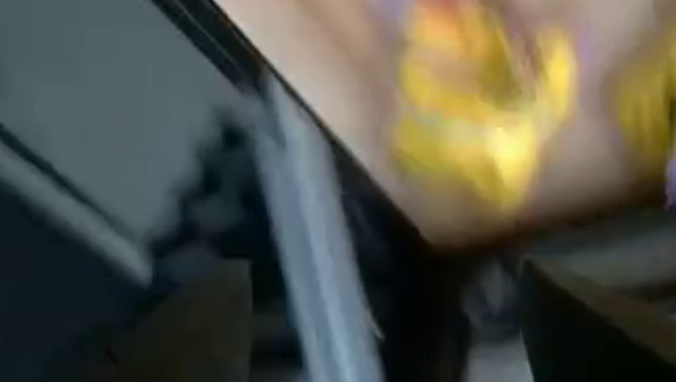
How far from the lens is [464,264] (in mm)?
314

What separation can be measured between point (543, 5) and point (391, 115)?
0.07 meters

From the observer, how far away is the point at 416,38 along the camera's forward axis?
0.23 m

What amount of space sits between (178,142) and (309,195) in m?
0.07

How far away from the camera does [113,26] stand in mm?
257

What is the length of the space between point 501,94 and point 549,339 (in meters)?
0.16

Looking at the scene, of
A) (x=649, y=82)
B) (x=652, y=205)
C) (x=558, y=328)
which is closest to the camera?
(x=558, y=328)

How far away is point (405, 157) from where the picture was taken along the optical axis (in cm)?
27.8

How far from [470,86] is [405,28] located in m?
0.03

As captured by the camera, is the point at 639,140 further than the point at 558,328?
Yes

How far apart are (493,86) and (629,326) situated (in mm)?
170

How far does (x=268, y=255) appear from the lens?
1.134ft

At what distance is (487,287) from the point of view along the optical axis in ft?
1.03

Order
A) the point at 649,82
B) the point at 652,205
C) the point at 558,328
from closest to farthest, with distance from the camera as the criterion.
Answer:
the point at 558,328 < the point at 649,82 < the point at 652,205

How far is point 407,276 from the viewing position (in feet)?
1.05

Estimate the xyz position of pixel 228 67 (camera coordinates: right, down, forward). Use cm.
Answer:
(-4.2, -4.8, 25.8)

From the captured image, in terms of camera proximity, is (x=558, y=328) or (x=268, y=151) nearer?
(x=558, y=328)

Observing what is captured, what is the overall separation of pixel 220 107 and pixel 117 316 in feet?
0.75

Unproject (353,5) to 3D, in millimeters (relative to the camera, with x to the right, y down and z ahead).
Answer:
(5, -63, 228)

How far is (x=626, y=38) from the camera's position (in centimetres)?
21.7

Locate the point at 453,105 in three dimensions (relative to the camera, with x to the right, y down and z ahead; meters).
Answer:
(0.043, -0.032, 0.249)

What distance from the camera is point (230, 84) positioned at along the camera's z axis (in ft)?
0.87
